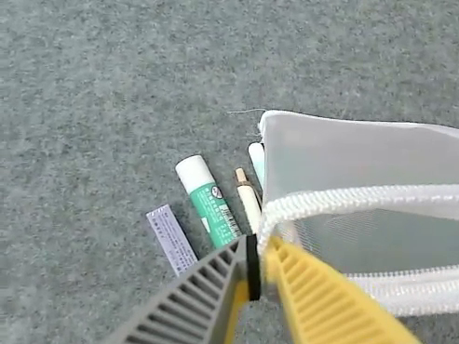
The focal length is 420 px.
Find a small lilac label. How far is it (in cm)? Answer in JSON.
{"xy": [172, 240], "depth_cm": 26.5}
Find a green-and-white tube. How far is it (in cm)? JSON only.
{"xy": [213, 205], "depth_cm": 27.4}
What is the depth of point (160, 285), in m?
0.269
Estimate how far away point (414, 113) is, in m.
0.348
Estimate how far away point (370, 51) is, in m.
0.357
